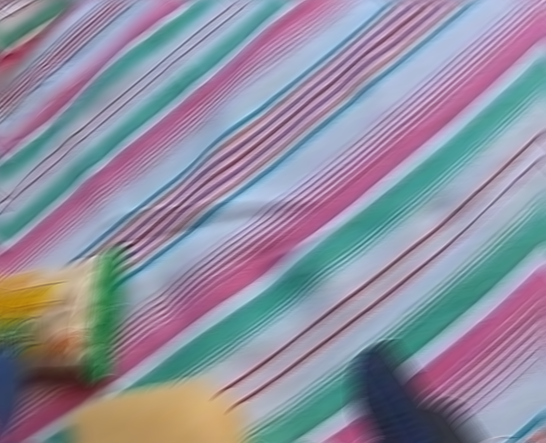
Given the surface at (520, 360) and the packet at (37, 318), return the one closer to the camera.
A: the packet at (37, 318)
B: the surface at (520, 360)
B
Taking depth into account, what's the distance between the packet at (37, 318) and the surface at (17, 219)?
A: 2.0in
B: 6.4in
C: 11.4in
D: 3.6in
D
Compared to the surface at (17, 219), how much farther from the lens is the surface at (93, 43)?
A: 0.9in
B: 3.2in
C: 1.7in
C
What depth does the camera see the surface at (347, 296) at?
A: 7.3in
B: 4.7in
A
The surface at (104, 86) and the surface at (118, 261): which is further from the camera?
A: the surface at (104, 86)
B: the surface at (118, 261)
A
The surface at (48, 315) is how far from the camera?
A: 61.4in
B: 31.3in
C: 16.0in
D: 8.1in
D
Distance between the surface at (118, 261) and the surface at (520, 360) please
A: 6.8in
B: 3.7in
A
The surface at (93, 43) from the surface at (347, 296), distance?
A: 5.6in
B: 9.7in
B
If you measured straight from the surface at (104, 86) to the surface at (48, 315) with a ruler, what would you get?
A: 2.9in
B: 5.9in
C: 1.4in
B
